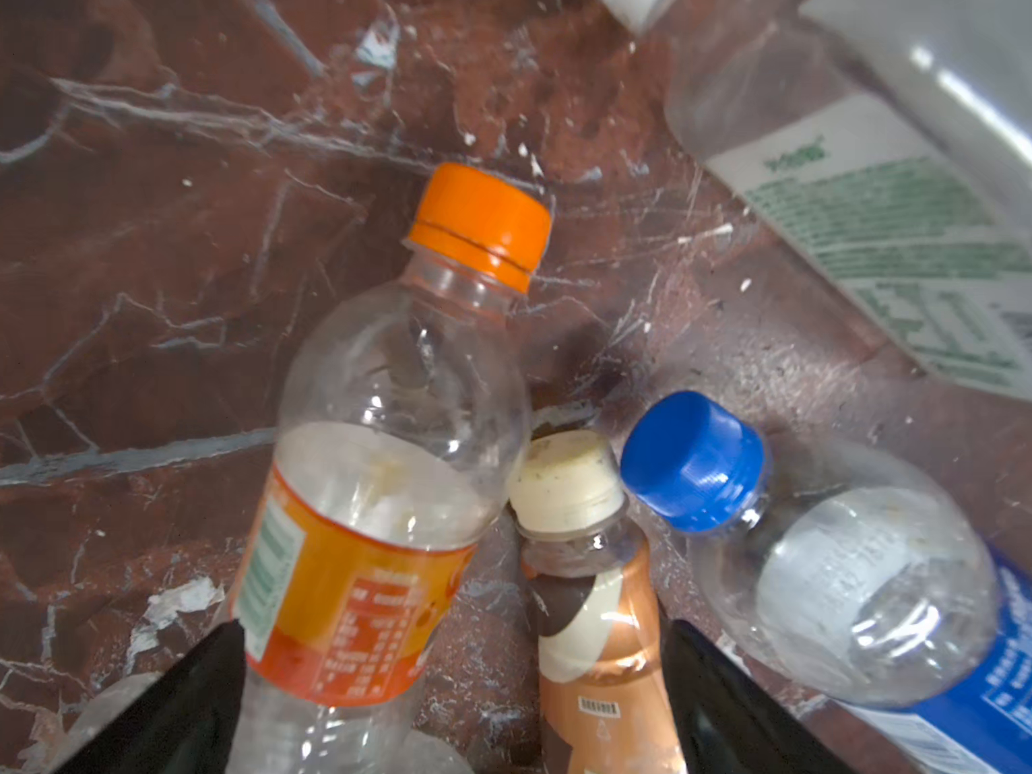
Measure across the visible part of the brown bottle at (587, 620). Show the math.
True size ≈ 3.5 cm
Endpoints: (535, 629), (660, 608)
Size in pixels = √((660 - 535)² + (629 - 608)²) = 127 px
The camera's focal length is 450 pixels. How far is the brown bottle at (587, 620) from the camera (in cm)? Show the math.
Depth = focal length × true size / size in pixels = 450 × 3.5 / 127 = 12.4 cm
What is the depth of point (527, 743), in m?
0.179
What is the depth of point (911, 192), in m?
0.087
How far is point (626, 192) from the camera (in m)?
0.132
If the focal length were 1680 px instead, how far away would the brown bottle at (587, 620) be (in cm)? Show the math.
Depth = focal length × true size / size in pixels = 1680 × 3.5 / 127 = 46.3 cm
